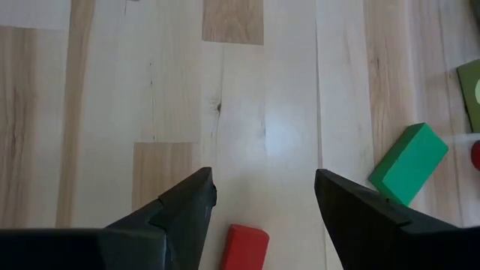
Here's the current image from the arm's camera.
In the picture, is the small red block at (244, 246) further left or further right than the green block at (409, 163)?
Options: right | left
left
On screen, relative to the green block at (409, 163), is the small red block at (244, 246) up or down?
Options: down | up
down
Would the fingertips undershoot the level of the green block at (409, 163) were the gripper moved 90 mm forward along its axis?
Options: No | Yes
No
